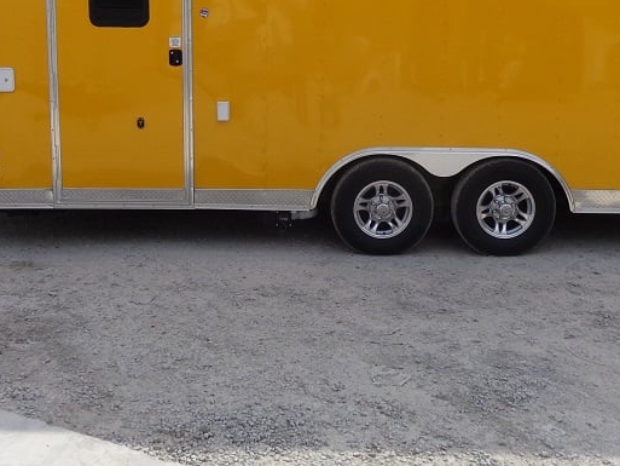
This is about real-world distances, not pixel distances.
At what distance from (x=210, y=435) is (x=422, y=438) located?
931mm

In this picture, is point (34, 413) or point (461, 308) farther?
point (461, 308)

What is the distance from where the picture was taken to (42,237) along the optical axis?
6.99 metres

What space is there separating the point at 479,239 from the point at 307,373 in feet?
8.07

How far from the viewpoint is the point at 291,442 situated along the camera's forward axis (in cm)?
383

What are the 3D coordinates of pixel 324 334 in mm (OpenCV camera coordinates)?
(83, 580, 5046)

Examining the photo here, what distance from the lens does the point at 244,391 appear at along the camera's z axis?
14.1ft

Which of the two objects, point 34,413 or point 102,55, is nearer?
point 34,413

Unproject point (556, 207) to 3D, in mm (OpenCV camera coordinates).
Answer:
(1929, -205, 6750)

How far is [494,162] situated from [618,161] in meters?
0.89

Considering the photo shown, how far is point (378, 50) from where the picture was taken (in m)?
6.17

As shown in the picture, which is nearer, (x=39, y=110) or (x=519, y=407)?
(x=519, y=407)

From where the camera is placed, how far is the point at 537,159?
20.6 feet

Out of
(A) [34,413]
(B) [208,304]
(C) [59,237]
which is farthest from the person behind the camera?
(C) [59,237]

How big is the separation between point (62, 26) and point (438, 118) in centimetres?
284

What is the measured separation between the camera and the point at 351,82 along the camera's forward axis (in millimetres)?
6216

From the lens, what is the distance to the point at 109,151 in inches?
250

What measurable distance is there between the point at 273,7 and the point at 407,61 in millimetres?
1053

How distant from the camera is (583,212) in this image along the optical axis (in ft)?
21.0

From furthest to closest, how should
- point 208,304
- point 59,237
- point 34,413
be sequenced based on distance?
1. point 59,237
2. point 208,304
3. point 34,413

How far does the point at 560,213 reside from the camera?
7309 mm

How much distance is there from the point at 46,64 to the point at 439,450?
4.09 m

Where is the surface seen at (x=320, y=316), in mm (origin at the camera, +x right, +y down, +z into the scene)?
(66, 504, 5337)
